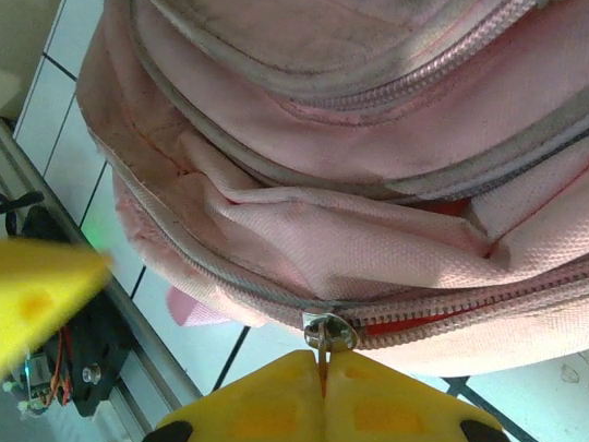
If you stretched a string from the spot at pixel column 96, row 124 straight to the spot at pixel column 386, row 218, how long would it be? 11.3 centimeters.
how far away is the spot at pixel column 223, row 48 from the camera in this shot 13.3 centimeters.
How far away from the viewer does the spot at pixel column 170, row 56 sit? 14.9 centimeters.
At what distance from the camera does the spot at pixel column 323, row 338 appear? 8.7 centimeters.
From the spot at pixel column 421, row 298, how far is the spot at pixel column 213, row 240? 6.0 centimeters.
